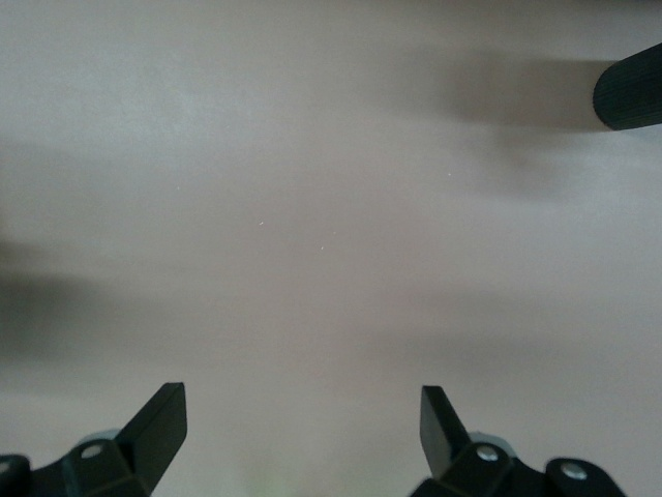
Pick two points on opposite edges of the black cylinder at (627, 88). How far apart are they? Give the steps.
Physical span ~ 8.9 cm
Edge pixels: (627, 58), (627, 128)
Span in the image = 128 - 58 = 70 px
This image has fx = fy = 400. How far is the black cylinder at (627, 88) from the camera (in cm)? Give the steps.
Depth = focal length * physical span / span in the image = 400 * 8.9 / 70 = 50.9 cm
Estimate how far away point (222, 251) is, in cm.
59.9
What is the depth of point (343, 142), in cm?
57.5
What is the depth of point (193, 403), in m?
0.64
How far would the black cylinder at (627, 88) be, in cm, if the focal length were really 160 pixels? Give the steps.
Depth = focal length * physical span / span in the image = 160 * 8.9 / 70 = 20.3 cm
